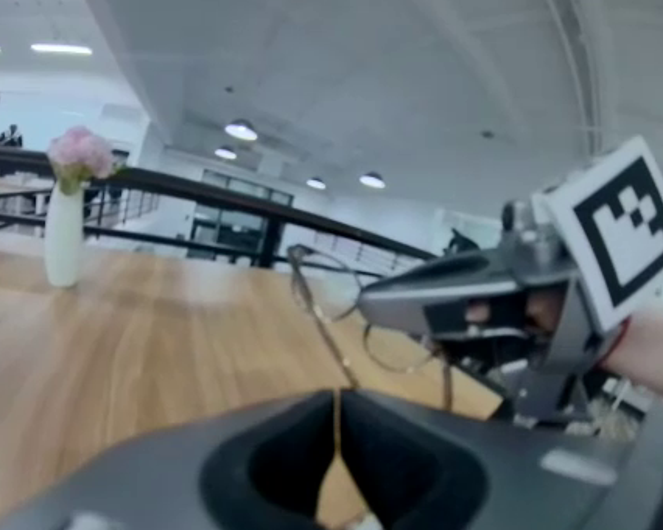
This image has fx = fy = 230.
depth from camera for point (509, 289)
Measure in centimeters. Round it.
10 cm.

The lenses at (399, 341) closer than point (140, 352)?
No.

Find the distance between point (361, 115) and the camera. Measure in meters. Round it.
4.08 m.

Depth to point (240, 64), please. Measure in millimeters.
2956 mm.

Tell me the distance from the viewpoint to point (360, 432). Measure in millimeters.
81 mm.

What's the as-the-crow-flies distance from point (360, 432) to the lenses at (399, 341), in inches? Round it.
21 in.

